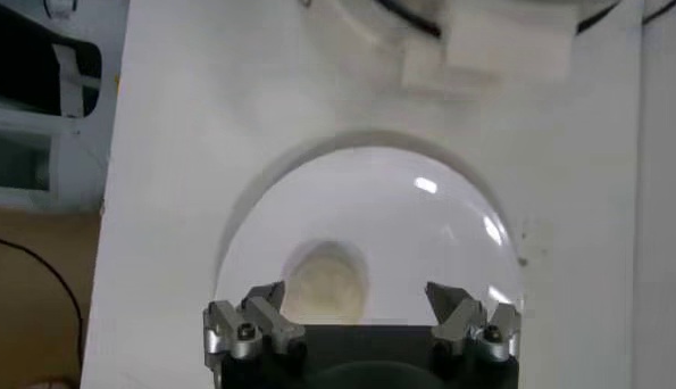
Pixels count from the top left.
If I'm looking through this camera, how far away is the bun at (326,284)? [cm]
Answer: 37.5 centimetres
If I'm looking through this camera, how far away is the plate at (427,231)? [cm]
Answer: 39.6 centimetres
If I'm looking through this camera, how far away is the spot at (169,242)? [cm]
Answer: 36.4 centimetres
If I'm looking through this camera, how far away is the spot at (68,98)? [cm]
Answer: 81.3 centimetres
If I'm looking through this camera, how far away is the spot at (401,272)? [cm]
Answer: 39.1 centimetres
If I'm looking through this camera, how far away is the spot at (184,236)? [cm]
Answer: 36.6 centimetres
